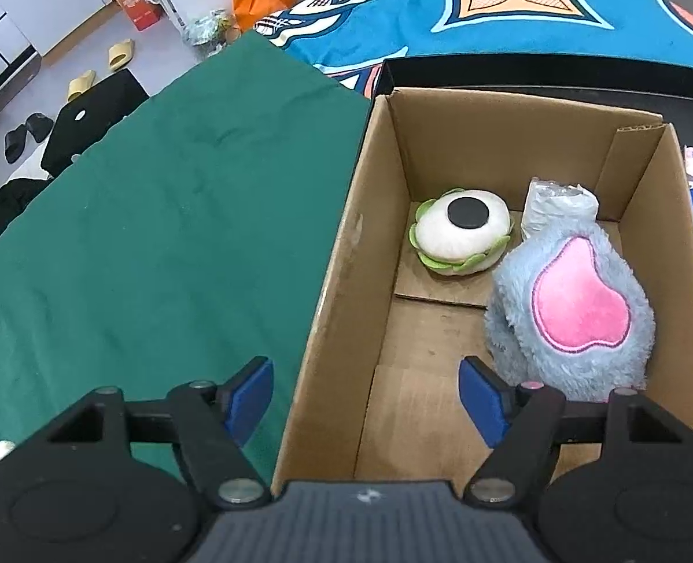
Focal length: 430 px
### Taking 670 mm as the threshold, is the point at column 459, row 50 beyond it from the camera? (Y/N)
N

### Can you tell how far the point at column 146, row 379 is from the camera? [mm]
Close to 293 mm.

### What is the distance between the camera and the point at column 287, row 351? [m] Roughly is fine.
Approximately 0.27 m.

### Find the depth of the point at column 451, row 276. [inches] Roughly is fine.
About 9 in from the camera.

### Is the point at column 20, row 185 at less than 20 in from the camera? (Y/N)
N

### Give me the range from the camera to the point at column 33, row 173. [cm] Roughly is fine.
Around 121 cm.

